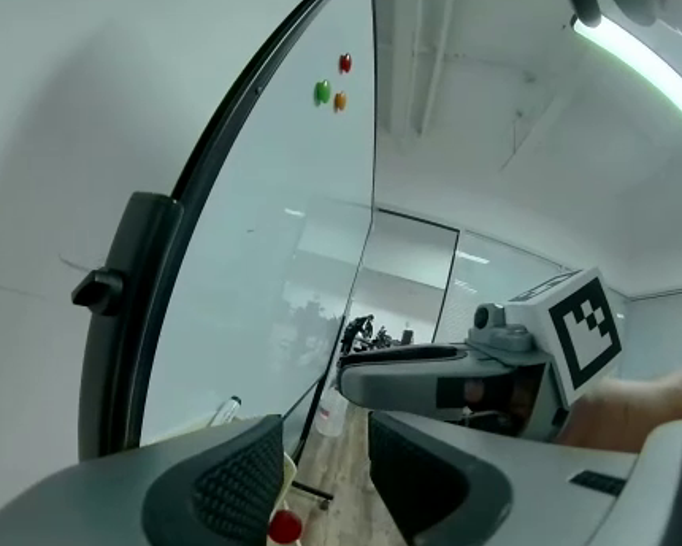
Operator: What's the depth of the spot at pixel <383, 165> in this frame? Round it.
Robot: I'd estimate 269 cm.
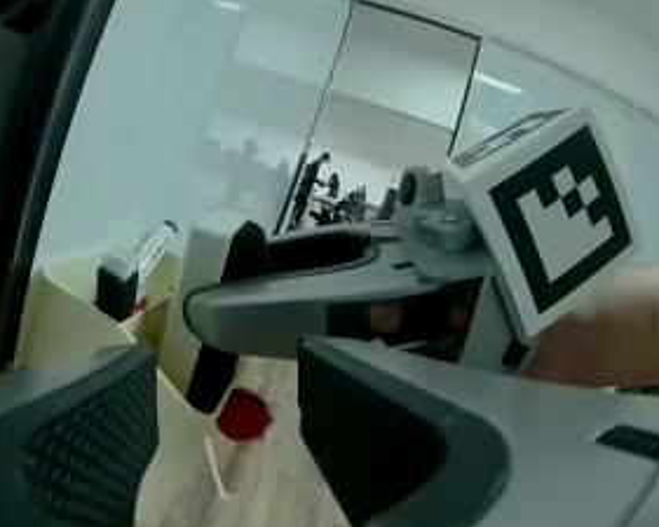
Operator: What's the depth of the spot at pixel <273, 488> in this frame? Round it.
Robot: I'd estimate 127 cm.
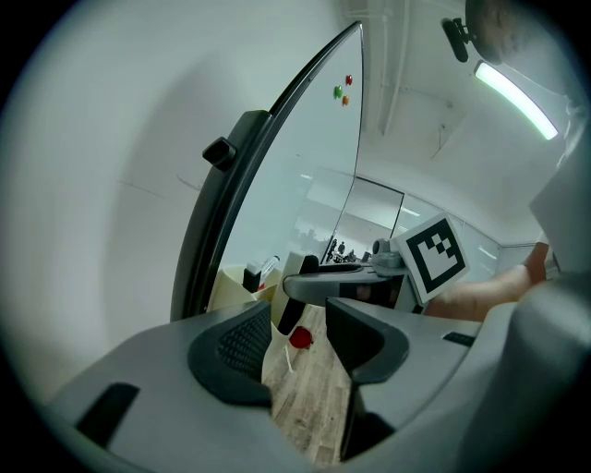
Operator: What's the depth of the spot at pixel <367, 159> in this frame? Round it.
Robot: I'd estimate 226 cm.
